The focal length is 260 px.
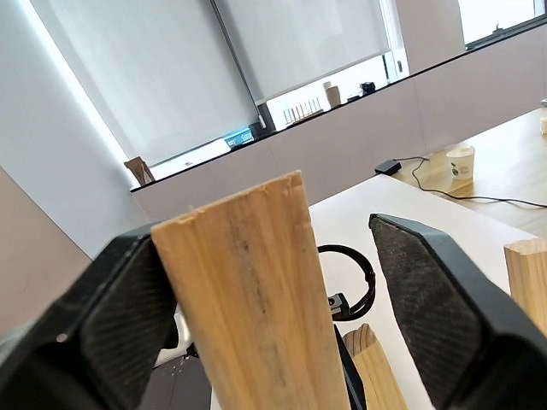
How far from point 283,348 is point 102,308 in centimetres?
5.5

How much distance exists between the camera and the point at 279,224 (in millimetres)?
77

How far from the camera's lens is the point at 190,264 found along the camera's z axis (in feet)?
0.217

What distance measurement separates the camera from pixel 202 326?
7.2 cm

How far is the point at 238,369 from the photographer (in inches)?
3.10

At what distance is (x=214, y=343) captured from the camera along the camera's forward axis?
0.242 feet

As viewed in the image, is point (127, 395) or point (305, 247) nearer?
point (127, 395)

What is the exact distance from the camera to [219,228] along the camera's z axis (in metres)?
0.068

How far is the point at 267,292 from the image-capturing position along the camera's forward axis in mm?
79

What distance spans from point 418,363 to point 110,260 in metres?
0.087

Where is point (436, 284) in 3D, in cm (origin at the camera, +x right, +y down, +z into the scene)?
(3.8, 1.8, 6.4)

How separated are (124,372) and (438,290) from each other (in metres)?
0.076

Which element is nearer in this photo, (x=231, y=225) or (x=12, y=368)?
(x=12, y=368)

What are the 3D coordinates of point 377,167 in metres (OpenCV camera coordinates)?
(0.417, -0.190, 1.110)

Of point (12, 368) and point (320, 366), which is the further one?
point (320, 366)

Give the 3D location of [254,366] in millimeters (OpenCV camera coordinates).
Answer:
(-8, 48, 81)

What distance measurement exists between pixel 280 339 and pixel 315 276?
23mm

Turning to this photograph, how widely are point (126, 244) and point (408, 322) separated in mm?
83

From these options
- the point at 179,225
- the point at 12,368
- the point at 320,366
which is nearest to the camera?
the point at 12,368

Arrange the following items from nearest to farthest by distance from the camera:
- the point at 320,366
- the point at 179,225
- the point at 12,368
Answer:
1. the point at 12,368
2. the point at 179,225
3. the point at 320,366

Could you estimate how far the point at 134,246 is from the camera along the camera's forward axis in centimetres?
7.0

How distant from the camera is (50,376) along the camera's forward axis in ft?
0.155

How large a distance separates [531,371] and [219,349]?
69 millimetres
